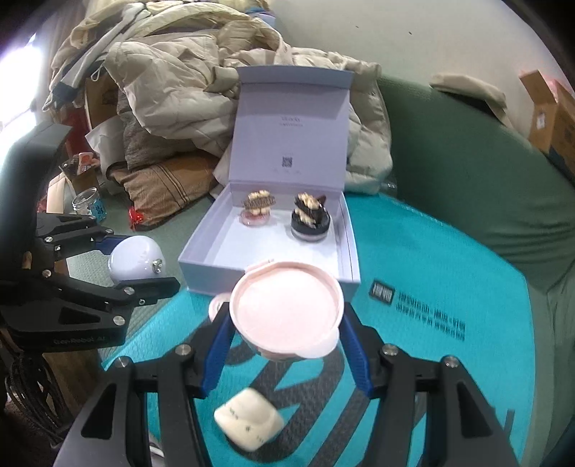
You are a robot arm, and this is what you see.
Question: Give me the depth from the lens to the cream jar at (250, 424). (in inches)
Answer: Looks like 5.4 inches.

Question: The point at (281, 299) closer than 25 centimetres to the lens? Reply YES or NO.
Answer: YES

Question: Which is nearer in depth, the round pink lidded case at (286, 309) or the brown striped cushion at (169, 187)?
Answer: the round pink lidded case

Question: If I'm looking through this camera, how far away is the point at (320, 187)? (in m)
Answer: Depth: 0.399 metres.

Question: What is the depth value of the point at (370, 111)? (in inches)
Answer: The camera is 17.5 inches from the point at (370, 111).

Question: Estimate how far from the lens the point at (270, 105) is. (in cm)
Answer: Its depth is about 37.0 centimetres.

